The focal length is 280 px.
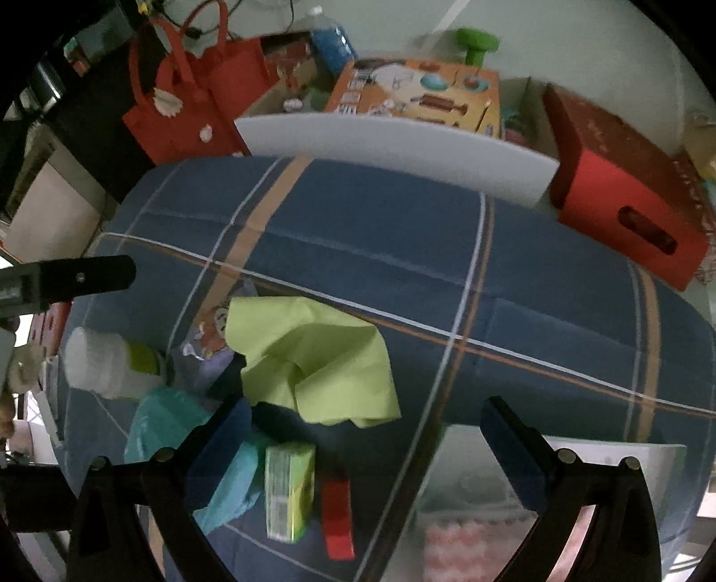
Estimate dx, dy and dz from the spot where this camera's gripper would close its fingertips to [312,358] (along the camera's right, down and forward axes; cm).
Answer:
(-3.6, -0.7, 5.6)

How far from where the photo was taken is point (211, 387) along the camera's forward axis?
203 millimetres

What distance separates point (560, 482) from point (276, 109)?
1.573 feet

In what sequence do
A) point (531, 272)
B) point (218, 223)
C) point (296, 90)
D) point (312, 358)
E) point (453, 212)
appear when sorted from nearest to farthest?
1. point (312, 358)
2. point (531, 272)
3. point (453, 212)
4. point (218, 223)
5. point (296, 90)

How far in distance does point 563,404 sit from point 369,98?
1.340 feet

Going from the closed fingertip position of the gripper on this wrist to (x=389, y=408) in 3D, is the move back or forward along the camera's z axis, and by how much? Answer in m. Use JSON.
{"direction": "forward", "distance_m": 0.043}

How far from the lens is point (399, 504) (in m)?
0.16

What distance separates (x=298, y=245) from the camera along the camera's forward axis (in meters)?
0.24

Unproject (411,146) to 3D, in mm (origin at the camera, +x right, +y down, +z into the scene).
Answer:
(53, -185, 256)

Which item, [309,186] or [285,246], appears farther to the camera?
[309,186]

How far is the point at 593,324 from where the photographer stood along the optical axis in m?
0.18

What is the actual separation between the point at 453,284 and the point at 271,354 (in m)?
0.15

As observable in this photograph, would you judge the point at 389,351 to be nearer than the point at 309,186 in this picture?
Yes

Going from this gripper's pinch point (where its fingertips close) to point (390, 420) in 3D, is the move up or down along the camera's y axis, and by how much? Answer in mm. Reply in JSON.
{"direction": "down", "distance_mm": 36}

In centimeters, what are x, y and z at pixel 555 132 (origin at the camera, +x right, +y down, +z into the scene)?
(29.6, -28.2, 27.4)

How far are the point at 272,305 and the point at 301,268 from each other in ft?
0.20

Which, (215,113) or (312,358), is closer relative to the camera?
(312,358)

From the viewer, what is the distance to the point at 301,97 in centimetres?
30.4

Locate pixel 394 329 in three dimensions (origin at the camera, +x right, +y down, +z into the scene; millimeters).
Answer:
(24, 10, 204)

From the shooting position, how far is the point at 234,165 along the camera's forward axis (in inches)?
11.54

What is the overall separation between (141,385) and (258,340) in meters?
0.13

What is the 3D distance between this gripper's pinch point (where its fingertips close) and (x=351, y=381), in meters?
0.04

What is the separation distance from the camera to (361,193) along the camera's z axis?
0.822 ft

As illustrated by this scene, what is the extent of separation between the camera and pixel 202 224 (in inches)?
10.33

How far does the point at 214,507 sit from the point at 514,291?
258 mm

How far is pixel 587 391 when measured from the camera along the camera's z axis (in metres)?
0.17

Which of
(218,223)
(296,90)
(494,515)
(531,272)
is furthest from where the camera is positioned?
(296,90)
